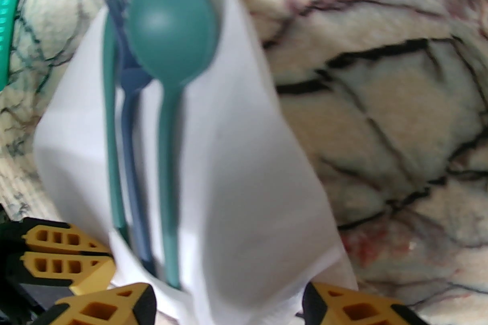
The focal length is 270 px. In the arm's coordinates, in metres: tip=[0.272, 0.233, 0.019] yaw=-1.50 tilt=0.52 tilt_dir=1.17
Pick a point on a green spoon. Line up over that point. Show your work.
Green spoon: at (172, 23)
Spot straight below the gripper: (252, 259)
Gap right in the picture ≈ -0.028 m
Gap up in the picture ≈ 0.089 m
Picture right, in the arm's axes = (cos(yaw), sin(yaw)) = (cos(-1.50), sin(-1.50)) = (0.071, -0.997)
Picture up, in the arm's axes = (-sin(yaw), cos(yaw)) = (0.997, 0.071)
Move = gap right × picture right + gap up × picture up = -0.028 × (0.071, -0.997) + 0.089 × (0.997, 0.071) = (0.087, 0.034) m
Target = tip + move = (0.272, 0.233) + (0.087, 0.034) = (0.359, 0.267) m
Distance to move = √(0.087² + 0.034²) = 0.093 m
Lined up already (within 0.02 m)? 0.093 ≥ 0.02, so no
